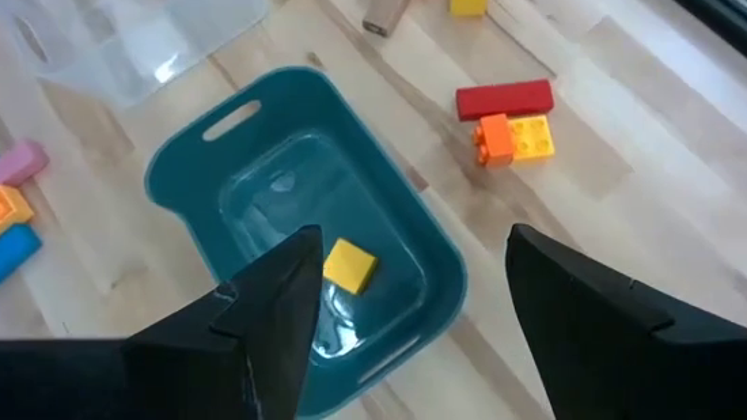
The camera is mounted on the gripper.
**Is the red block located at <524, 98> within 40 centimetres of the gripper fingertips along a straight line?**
yes

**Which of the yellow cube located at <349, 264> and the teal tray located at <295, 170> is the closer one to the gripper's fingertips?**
the yellow cube

